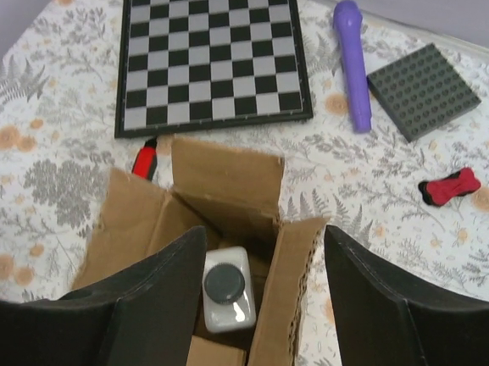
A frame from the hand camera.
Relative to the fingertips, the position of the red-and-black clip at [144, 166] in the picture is higher.
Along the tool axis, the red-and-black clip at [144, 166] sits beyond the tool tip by 10.8 inches.
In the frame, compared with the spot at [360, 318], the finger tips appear higher.
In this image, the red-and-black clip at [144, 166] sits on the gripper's left.
